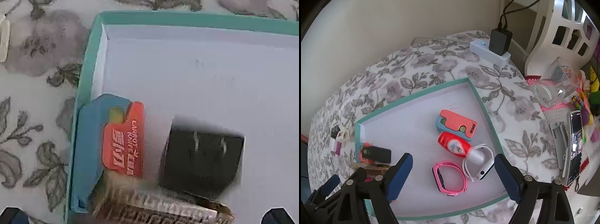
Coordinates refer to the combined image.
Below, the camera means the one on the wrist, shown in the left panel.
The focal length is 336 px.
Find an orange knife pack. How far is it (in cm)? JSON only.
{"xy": [117, 152], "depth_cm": 18.5}
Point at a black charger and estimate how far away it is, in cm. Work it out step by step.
Position in the image: (200, 158)
Endpoints: (164, 152), (238, 170)
Size in pixels = √((238 − 164)² + (170 − 152)²) = 76 px
Actual size ≈ 3.7 cm
Distance from the camera = focal length × actual size ÷ size in pixels = 336 × 3.7 ÷ 76 = 16.4 cm
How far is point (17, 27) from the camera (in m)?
0.251
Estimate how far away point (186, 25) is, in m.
0.222
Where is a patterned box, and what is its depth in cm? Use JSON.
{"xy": [166, 217], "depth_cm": 16.9}
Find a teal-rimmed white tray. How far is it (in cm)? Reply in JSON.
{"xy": [84, 97], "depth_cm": 20.3}
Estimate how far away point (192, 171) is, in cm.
15.5
